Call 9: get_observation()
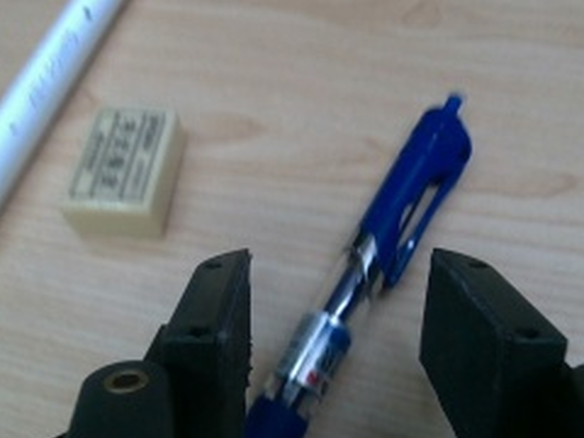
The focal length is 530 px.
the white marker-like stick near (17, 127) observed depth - 13.8 cm
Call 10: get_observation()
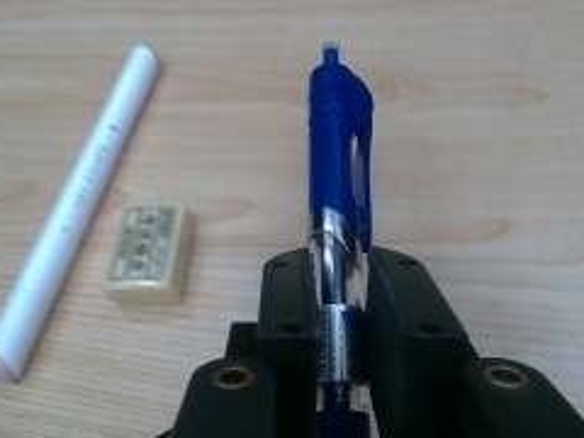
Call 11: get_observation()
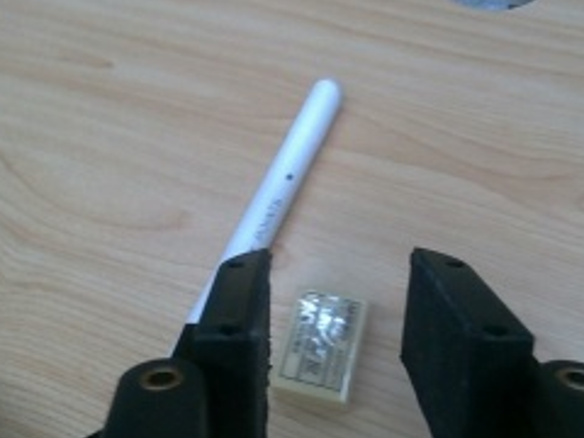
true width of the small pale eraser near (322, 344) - 2.0 cm
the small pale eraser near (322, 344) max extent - 3.0 cm
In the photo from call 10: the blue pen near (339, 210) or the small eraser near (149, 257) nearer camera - The blue pen
